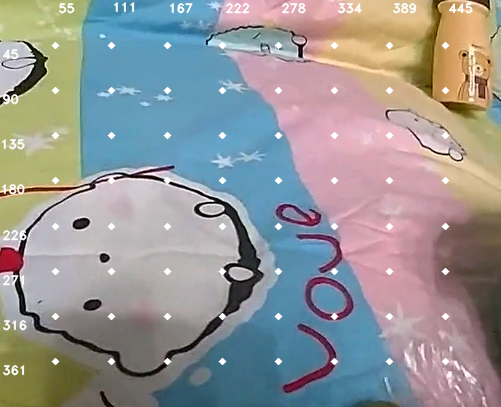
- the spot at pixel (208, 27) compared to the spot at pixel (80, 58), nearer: the spot at pixel (80, 58)
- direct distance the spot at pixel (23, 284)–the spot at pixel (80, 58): 21.0 centimeters
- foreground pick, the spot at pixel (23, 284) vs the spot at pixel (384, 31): the spot at pixel (23, 284)
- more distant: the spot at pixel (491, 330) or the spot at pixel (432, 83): the spot at pixel (432, 83)
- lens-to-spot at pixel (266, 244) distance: 20.4 centimeters
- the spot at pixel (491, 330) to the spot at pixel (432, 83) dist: 34.9 centimeters
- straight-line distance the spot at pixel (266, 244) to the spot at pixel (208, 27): 28.8 centimeters
